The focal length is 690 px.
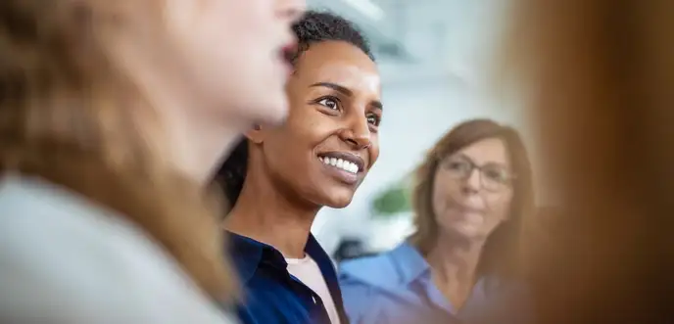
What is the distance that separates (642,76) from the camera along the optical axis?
3.94 ft

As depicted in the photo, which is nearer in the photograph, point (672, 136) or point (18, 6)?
point (18, 6)

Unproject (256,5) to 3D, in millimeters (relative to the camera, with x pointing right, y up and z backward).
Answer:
(-113, 220, -965)

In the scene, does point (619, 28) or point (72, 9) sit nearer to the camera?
point (72, 9)

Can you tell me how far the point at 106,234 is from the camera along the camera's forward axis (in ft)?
2.52

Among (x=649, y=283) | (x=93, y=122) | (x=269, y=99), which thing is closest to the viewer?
(x=93, y=122)

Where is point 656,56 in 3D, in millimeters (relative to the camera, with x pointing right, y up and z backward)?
(560, 185, -1207)

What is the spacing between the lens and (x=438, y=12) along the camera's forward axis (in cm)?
111

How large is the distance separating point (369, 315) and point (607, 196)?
47 centimetres

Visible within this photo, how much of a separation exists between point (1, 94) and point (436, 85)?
0.62 m

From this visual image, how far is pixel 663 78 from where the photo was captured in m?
1.20

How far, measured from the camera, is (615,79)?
47.1 inches

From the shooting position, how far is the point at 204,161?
0.91 m

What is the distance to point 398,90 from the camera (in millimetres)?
1060

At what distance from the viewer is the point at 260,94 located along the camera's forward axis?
96cm

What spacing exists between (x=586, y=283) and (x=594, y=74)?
0.36 m

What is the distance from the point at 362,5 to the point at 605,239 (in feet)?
1.86

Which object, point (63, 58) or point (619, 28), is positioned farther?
point (619, 28)

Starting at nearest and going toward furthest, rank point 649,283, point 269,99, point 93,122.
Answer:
point 93,122
point 269,99
point 649,283

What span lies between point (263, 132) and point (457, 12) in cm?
39

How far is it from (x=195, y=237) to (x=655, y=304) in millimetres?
790

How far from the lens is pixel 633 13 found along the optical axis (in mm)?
1209

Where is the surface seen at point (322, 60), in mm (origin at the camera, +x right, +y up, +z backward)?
(-21, 149, -1007)
